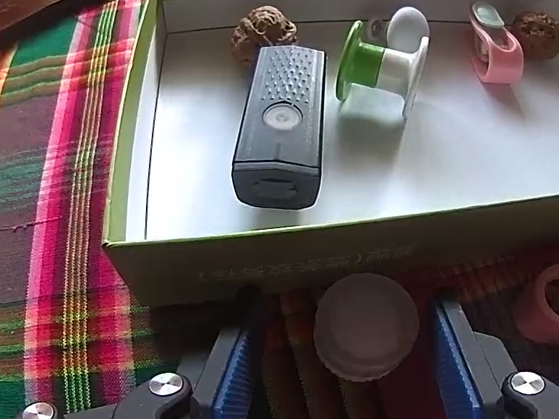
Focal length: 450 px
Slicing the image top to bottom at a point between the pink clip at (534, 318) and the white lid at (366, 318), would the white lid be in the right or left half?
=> Left
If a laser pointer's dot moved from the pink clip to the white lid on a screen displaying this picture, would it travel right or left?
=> Left
